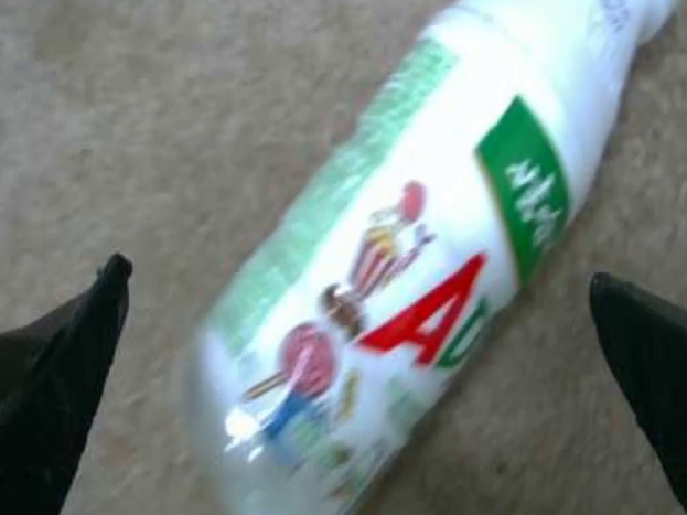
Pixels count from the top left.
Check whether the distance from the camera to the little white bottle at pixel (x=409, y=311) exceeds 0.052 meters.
Yes

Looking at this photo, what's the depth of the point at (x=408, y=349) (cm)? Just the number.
11

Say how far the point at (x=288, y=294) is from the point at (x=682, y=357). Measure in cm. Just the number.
7

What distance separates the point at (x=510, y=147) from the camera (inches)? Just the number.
5

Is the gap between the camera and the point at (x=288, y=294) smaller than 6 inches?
Yes

